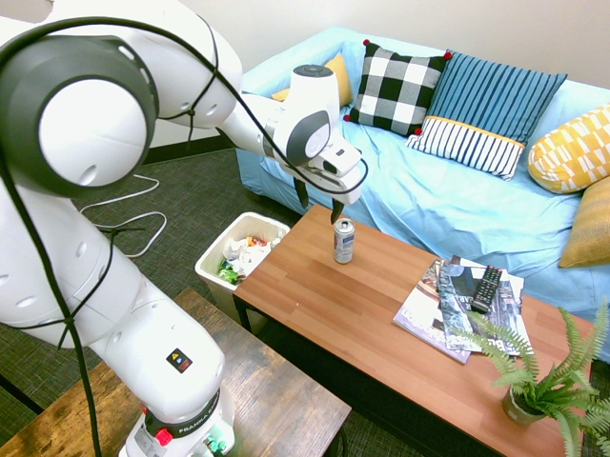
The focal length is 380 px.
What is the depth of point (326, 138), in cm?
64.5
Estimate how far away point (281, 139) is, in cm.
60.5
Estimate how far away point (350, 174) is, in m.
0.729
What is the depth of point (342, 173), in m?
0.711
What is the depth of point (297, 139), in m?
0.597
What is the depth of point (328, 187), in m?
0.786
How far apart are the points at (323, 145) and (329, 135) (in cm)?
2.3
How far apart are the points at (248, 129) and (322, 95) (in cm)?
13.6
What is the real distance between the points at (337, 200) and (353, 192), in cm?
6.0
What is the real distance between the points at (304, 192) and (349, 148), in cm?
18.6
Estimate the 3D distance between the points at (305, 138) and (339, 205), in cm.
25.6
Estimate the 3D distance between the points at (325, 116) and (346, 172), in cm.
13.5
